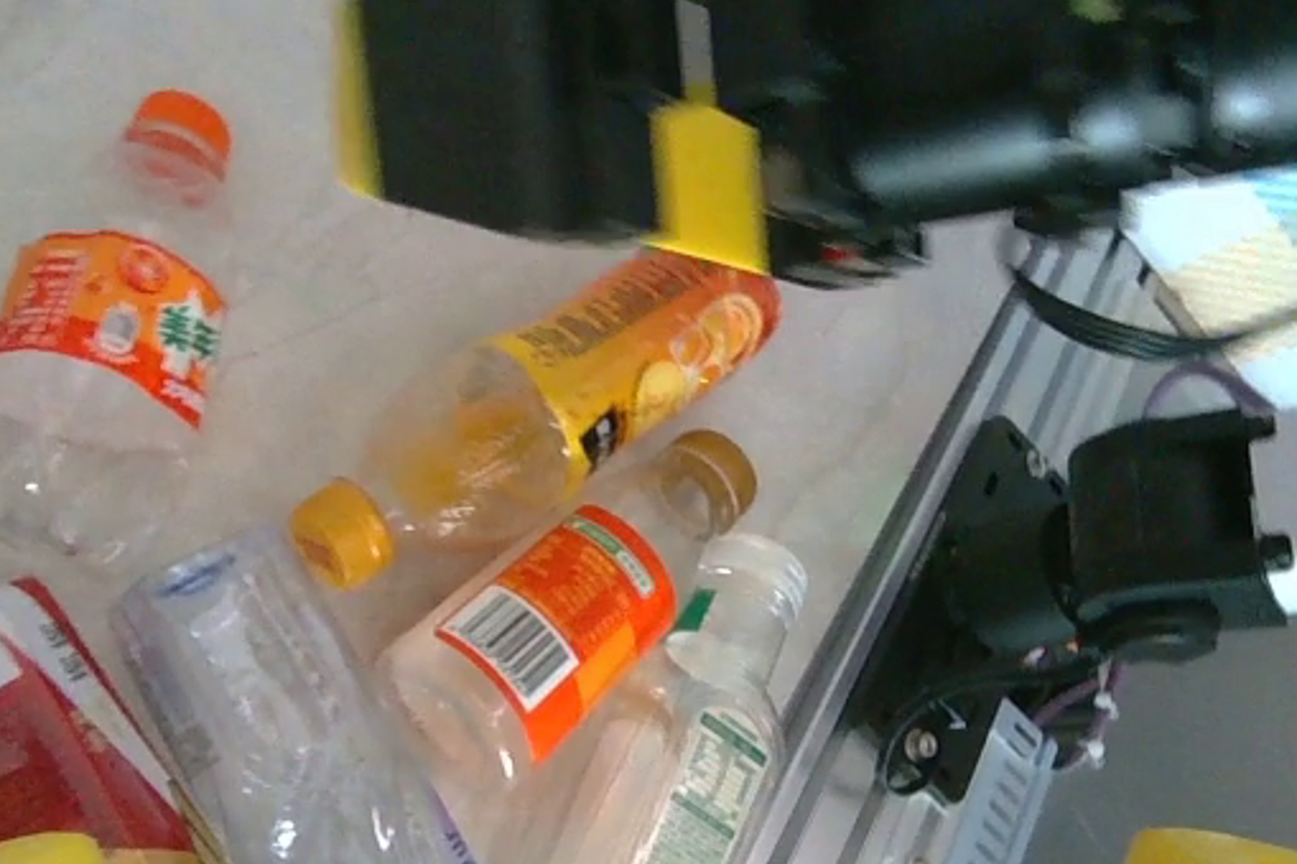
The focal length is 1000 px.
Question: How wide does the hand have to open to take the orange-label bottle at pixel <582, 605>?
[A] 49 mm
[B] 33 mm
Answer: [A]

